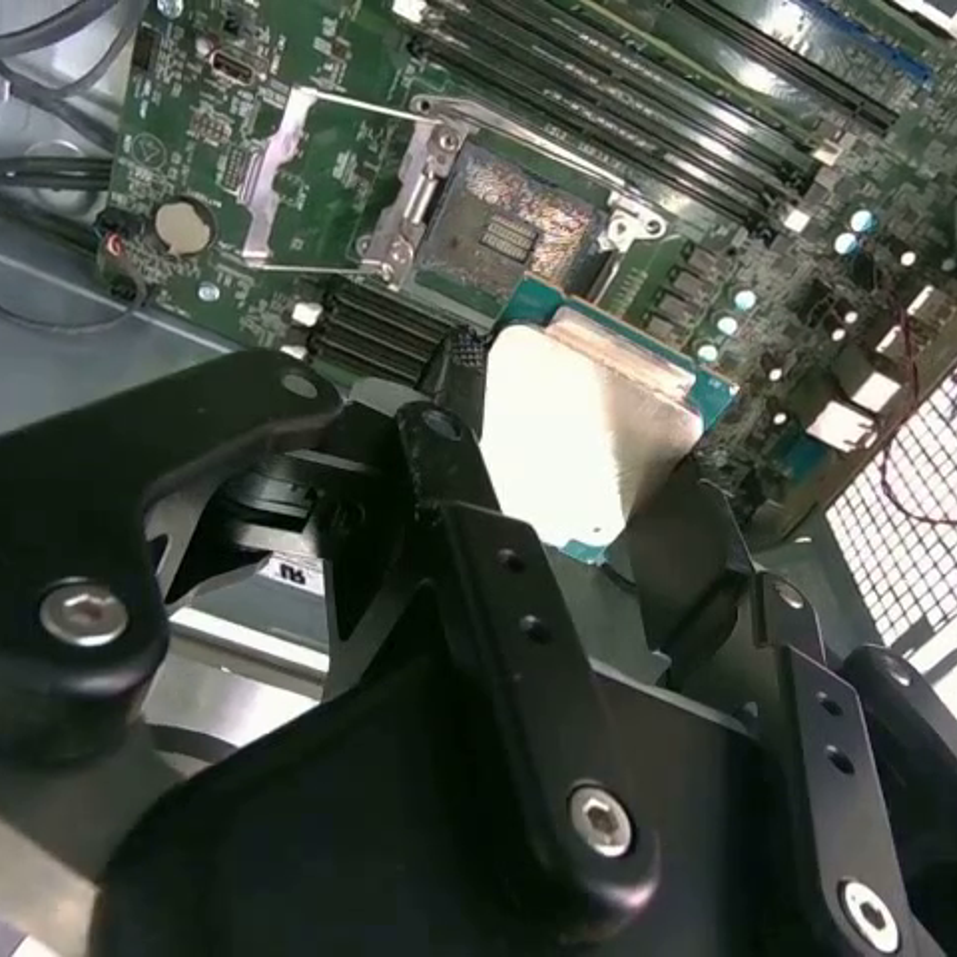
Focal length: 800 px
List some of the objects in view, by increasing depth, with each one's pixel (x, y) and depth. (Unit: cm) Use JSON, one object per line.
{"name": "black memory slot", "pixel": [732, 28], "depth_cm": 25.5}
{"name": "black memory slot", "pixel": [493, 66], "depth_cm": 26.6}
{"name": "black memory slot", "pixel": [625, 74], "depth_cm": 26.6}

